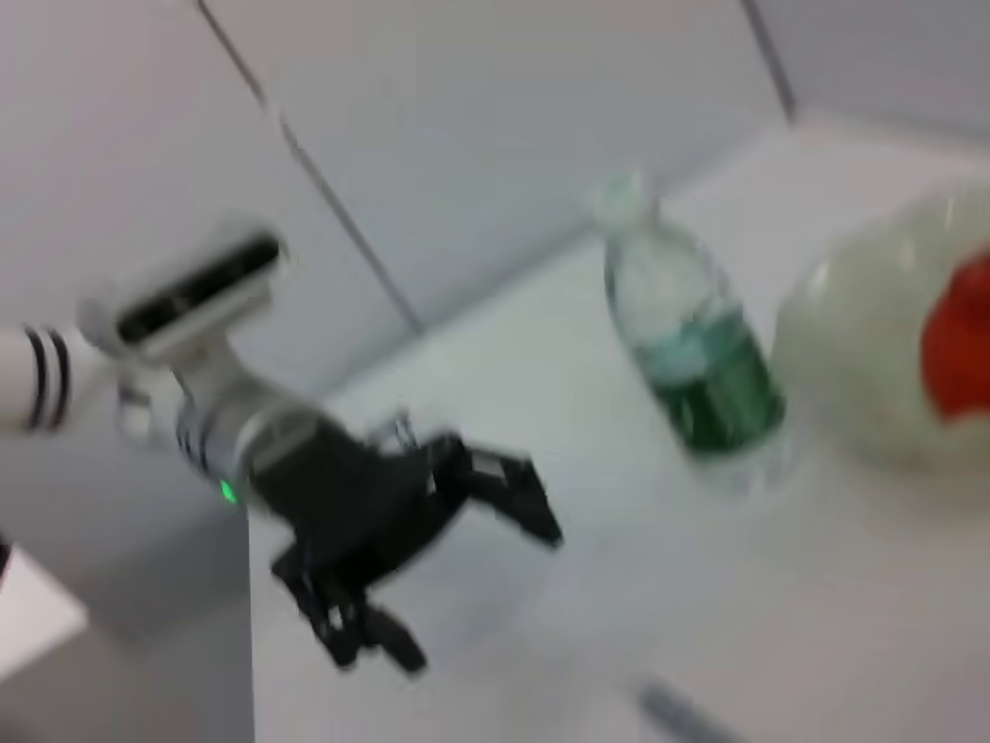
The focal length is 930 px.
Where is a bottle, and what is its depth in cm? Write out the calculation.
Pixel: (682, 325)
Edge pixels: (636, 362), (741, 306)
Apparent size = sqrt((741 - 636)**2 + (362 - 306)**2) = 119 px
Physical size ~ 5.6 cm
Distance = focal length * physical size / apparent size = 930 * 5.6 / 119 = 43.8 cm
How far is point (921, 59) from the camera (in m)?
0.661
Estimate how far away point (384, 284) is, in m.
0.861
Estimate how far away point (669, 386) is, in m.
0.453
